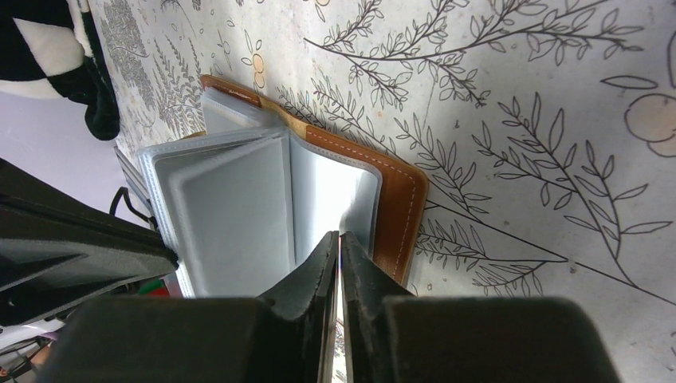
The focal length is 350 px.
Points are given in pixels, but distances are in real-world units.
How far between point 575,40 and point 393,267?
96 mm

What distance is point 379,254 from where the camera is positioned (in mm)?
142

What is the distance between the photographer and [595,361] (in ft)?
0.096

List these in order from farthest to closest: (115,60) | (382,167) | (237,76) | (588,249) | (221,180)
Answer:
(115,60)
(237,76)
(221,180)
(382,167)
(588,249)

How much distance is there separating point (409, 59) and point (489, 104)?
0.092 ft

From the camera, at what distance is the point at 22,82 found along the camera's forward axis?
0.404m

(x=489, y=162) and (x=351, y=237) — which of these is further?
(x=351, y=237)

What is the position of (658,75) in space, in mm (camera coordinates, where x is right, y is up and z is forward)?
(60, 23, 64)

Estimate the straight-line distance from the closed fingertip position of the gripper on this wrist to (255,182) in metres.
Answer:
0.049

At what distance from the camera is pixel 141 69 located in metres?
0.322

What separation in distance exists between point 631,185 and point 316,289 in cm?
7.4

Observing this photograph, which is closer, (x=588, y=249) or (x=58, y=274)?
(x=588, y=249)

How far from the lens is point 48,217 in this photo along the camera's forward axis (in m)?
0.137

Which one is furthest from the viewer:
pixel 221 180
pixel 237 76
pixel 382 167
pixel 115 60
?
pixel 115 60

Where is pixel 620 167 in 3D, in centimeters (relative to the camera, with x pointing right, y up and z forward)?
(6.1, 0.6, 7.4)

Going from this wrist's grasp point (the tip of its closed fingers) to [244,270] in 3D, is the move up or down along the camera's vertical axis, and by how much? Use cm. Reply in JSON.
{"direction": "down", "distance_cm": 2.2}

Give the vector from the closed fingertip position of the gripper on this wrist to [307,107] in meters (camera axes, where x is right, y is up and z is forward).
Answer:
(-0.014, 0.056, 0.000)

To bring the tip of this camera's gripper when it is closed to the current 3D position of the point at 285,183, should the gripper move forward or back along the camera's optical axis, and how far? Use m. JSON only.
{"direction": "forward", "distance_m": 0.025}

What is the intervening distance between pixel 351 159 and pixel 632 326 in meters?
0.097

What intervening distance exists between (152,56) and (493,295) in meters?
0.303

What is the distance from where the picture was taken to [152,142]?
39.5 cm

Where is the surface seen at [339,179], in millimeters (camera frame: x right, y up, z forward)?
(-1, 7, 143)

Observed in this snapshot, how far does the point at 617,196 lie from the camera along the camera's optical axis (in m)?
0.076

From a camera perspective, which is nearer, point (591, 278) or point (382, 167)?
point (591, 278)

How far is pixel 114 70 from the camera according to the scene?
0.409 meters

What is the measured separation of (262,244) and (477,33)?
14.2cm

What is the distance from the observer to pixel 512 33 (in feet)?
0.262
